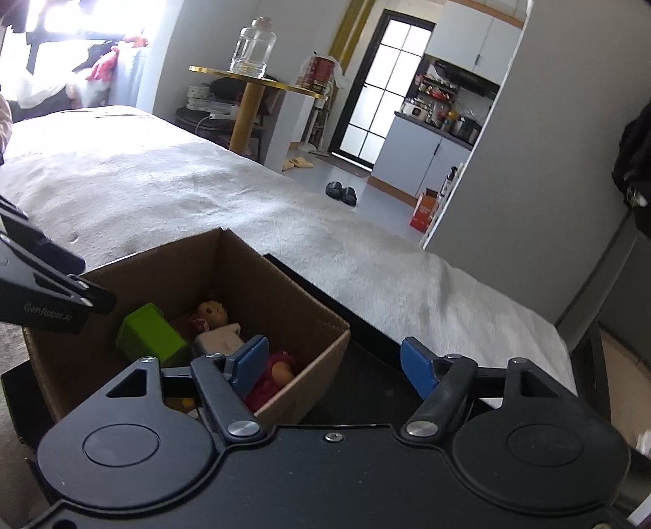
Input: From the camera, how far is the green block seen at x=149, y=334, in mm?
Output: 198 mm
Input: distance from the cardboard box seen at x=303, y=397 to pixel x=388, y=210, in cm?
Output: 233.4 cm
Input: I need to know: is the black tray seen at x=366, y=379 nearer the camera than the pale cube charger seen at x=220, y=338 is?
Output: no
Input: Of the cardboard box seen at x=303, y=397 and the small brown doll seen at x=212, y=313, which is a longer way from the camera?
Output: the small brown doll
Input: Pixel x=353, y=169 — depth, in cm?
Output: 315.4 cm
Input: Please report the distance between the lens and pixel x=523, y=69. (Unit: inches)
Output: 41.6 in
